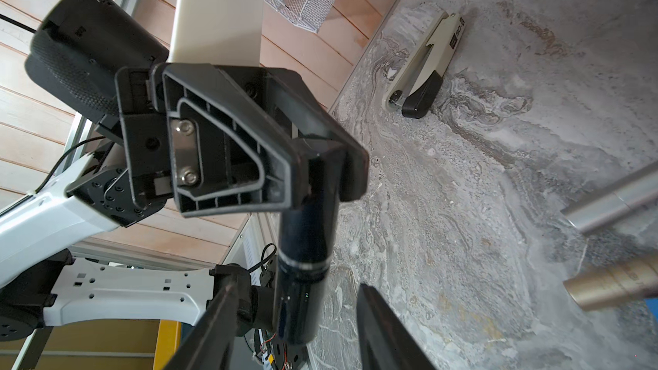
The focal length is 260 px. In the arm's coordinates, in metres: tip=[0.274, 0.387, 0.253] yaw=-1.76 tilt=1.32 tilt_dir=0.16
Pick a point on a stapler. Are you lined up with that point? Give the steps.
Stapler: at (424, 76)
Spot straight below the gripper: (545, 349)
Gap right in the image ≈ 0.012 m, after correcting for the viewing angle (in raw pixels, the point is left of the landing spot)
Gap up in the image ≈ 0.293 m
Image right, in the arm's axes = (cos(yaw), sin(yaw)) = (cos(-1.76), sin(-1.76)) = (-0.188, -0.982)
Image up, in the arm's axes = (-sin(yaw), cos(yaw)) = (0.982, -0.188)
Move = gap right · image right + gap up · image up = 0.012 · (-0.188, -0.982) + 0.293 · (0.982, -0.188) = (0.285, -0.067) m
New position = tip + move = (0.274, 0.387) + (0.285, -0.067) = (0.559, 0.320) m
Length of the move = √(0.285² + (-0.067)²) = 0.293 m
Lined up (within 0.02 m)? 0.293 ≥ 0.02, so no
